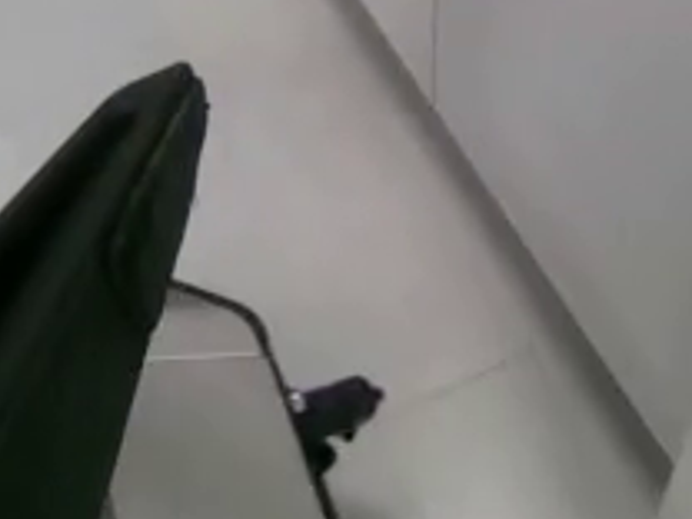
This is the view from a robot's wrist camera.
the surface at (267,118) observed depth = 99.3 cm
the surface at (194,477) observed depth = 57.0 cm
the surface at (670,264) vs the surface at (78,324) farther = the surface at (670,264)
